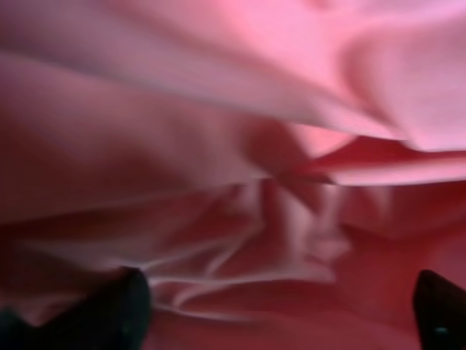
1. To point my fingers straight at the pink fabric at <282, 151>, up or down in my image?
Up.
